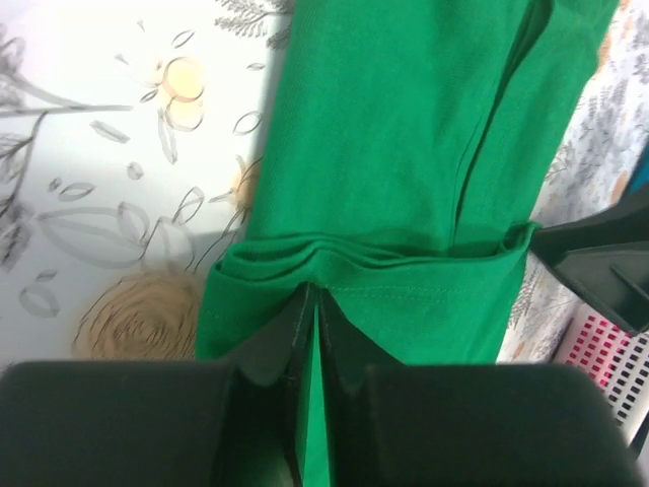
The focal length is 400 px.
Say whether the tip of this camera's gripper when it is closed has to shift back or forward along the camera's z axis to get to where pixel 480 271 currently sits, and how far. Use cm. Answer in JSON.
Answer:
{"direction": "forward", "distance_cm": 6.9}

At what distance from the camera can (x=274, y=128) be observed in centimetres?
11.8

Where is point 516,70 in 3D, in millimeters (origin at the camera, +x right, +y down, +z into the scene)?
(96, -85, 189)

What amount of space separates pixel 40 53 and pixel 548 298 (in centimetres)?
44.4

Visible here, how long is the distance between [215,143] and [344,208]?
5.5cm

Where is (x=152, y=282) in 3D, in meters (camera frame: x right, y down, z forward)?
(-0.047, 0.010, 0.114)

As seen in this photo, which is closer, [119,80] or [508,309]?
[119,80]

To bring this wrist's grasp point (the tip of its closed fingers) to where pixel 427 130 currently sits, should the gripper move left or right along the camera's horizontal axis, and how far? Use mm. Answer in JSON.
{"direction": "right", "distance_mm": 46}

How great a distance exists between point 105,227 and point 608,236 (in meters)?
0.32

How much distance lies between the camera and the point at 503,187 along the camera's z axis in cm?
22.9

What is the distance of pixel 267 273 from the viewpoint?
0.13m

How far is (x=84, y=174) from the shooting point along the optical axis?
3.64 inches

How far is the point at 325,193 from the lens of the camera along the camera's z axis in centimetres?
13.8

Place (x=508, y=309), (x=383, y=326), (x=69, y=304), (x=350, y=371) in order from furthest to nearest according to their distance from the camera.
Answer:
(x=508, y=309) → (x=383, y=326) → (x=69, y=304) → (x=350, y=371)

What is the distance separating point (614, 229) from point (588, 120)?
8.5 centimetres

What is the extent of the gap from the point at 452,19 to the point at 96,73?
0.12m

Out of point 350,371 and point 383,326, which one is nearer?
point 350,371

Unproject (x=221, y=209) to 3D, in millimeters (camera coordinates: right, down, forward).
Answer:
(-28, -11, 119)

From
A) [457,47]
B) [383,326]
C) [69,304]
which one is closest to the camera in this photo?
[69,304]

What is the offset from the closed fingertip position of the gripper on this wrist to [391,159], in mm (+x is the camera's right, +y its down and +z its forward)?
(30, -52, 3)

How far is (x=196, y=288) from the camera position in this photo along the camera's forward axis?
12.4 centimetres

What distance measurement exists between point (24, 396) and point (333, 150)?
11.4 cm

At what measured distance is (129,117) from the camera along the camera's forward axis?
9.4cm

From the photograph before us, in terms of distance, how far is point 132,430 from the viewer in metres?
0.03

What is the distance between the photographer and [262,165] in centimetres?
12.2

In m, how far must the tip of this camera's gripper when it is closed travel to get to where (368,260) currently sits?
0.03
